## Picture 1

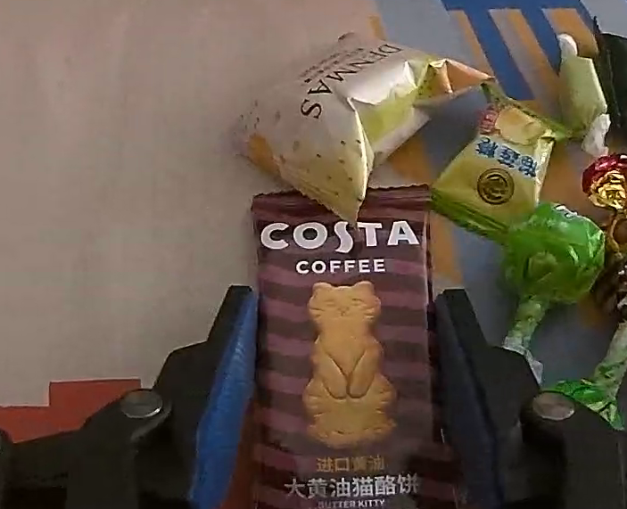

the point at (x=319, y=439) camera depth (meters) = 0.112
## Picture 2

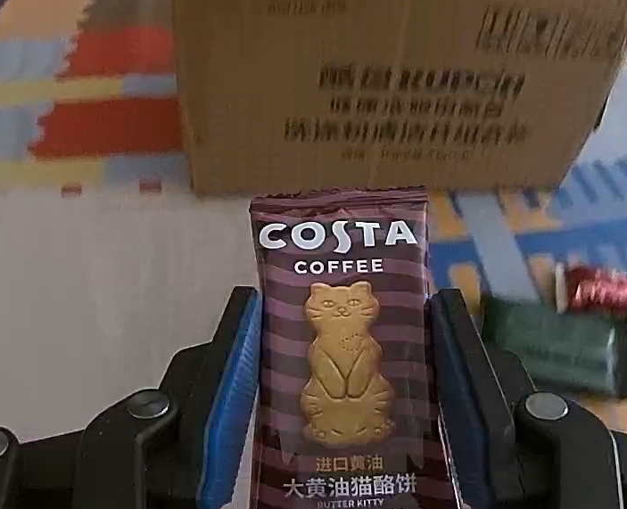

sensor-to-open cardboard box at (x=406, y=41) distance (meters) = 0.226
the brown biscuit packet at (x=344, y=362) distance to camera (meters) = 0.117
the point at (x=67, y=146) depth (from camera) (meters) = 0.330
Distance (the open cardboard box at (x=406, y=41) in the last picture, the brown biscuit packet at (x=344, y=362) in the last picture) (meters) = 0.163
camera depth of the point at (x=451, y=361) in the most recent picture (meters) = 0.101
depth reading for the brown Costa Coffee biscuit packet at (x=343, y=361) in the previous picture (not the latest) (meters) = 0.118
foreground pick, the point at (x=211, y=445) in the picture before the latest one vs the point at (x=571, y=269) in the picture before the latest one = point at (x=211, y=445) in the picture before the latest one
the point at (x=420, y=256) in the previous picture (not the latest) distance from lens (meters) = 0.127
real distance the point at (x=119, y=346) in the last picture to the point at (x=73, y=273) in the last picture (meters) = 0.052
